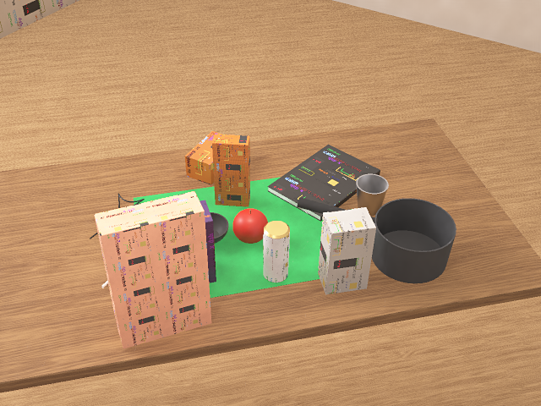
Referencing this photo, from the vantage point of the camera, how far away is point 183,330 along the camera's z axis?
129.7 cm

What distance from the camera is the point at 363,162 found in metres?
1.706

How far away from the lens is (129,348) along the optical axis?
4.157 feet

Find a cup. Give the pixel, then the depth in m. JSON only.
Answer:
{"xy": [371, 187], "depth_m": 1.587}

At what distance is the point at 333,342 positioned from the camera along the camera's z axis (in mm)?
2221

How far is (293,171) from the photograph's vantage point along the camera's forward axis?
167.4cm

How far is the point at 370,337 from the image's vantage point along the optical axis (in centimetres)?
224.0

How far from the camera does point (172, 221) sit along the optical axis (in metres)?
1.116

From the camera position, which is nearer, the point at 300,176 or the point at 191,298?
the point at 191,298

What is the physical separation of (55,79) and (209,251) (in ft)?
8.240

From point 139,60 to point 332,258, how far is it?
2679mm

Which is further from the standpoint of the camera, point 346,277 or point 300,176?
point 300,176

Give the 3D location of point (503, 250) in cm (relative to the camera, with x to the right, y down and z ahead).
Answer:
(51.8, 10.6, 148.8)

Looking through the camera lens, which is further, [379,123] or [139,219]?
[379,123]

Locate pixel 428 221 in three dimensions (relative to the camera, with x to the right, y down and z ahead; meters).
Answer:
(0.352, 0.041, 1.491)

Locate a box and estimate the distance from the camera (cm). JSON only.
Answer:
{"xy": [346, 249], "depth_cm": 130.5}

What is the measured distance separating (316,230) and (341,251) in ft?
0.750

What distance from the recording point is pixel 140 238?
111.4 cm

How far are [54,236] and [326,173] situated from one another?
26.13 inches
